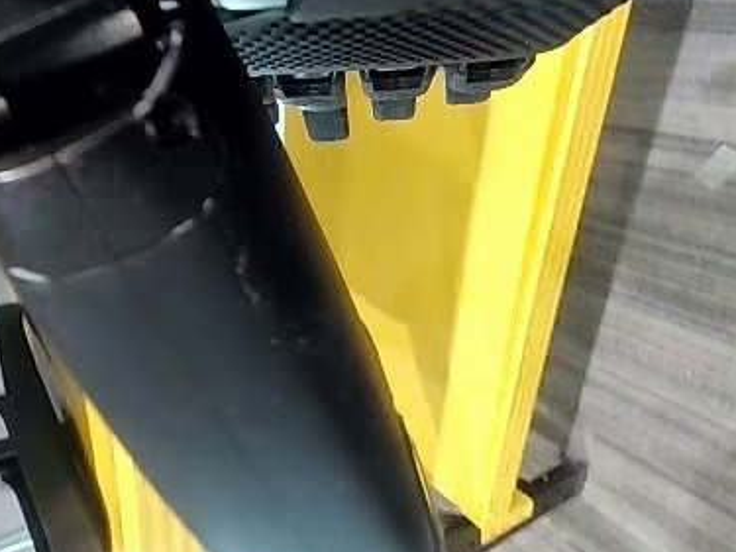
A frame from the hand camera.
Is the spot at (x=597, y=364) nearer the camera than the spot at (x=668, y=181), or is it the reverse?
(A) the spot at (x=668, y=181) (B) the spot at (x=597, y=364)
A
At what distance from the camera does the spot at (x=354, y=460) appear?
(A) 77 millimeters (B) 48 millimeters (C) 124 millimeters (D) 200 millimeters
A
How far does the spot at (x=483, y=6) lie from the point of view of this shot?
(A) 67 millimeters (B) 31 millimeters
A
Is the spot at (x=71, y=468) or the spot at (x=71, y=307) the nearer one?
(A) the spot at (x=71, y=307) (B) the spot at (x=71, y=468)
A
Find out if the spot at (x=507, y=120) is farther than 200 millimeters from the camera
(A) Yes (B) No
A
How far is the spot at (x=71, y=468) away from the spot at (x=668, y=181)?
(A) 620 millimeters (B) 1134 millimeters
A
